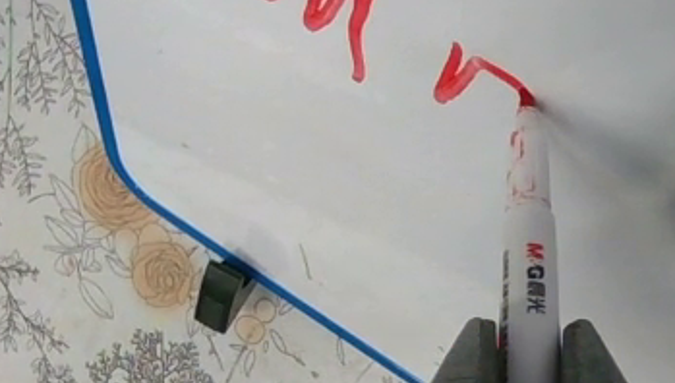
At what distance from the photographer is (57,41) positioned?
38.4 centimetres

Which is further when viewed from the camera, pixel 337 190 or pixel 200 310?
pixel 200 310

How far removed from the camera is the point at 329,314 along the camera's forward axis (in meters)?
0.31

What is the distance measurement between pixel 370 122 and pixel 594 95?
7.0 cm

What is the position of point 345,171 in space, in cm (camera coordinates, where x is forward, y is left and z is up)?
(24.4, -0.3, 0.6)

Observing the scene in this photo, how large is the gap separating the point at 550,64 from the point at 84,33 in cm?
16.7

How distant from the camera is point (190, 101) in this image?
0.27m

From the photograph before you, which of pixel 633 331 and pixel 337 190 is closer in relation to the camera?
pixel 633 331

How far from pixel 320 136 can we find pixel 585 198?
0.272ft

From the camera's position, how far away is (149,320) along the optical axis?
36.5 centimetres

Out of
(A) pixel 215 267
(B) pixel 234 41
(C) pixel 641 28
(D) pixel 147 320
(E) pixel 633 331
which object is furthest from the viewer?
(D) pixel 147 320

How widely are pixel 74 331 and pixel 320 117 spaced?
18.9 centimetres

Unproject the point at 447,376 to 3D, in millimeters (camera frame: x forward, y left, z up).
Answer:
(110, -15, -25)

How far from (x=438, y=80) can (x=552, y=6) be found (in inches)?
1.59

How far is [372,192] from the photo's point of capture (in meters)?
0.24

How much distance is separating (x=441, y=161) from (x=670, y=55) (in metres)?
0.07

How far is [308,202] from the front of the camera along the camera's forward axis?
0.880 ft

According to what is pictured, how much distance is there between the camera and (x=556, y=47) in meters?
0.17

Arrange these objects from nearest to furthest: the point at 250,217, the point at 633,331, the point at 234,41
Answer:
1. the point at 633,331
2. the point at 234,41
3. the point at 250,217

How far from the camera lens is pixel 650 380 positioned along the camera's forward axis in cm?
21.1

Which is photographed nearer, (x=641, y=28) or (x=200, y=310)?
(x=641, y=28)

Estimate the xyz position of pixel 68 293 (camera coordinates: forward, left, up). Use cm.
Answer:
(37.6, 10.7, -4.2)

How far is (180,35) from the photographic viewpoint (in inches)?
9.94
